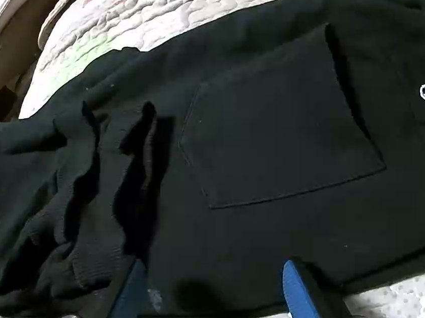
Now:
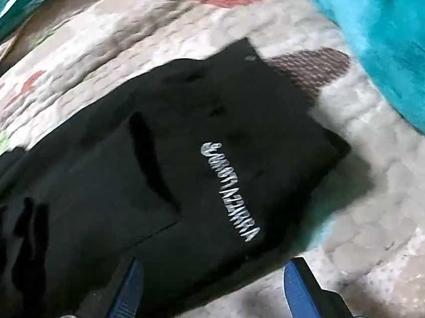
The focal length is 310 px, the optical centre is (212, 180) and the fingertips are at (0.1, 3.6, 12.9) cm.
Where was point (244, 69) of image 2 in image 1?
out of view
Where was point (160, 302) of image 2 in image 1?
[354, 270]
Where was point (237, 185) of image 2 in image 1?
out of view
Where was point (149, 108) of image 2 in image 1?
[347, 26]
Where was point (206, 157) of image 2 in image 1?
out of view
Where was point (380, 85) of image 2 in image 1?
out of view
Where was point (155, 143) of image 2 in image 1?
[351, 69]
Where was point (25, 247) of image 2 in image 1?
[136, 168]
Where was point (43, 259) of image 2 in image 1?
[157, 190]
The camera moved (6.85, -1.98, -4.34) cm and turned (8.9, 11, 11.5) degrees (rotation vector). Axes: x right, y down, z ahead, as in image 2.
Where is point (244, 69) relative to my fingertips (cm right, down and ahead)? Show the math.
In image 1: out of view, so can't triangulate
Depth ≈ 17.3 cm
Right of the camera ≈ 1.9 cm
Down from the camera ≈ -6.5 cm
From the fingertips = (right, down, depth) − fingertips = (1.9, -6.5, 17.3) − (0.1, 3.6, 12.9) = (1.8, -10.1, 4.4) cm
Between the fingers? no
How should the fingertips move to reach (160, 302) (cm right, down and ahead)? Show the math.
In image 1: (354, 270)
Lens distortion: too large to triangulate
Depth ≈ 16.0 cm
Right of the camera ≈ -2.8 cm
Down from the camera ≈ 6.7 cm
From the fingertips = (right, down, depth) − fingertips = (-2.8, 6.7, 16.0) − (0.1, 3.6, 12.9) = (-2.9, 3.1, 3.1) cm
Between the fingers? no
